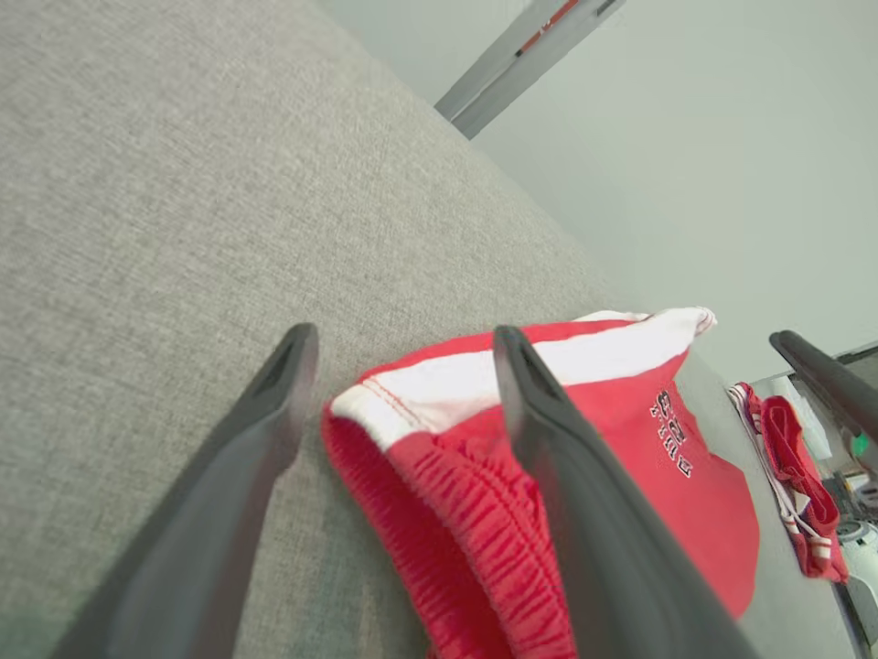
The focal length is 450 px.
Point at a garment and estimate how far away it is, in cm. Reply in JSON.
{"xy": [808, 511], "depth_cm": 42.5}
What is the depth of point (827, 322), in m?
0.86
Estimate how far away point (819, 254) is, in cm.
74.7
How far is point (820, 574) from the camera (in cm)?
39.6
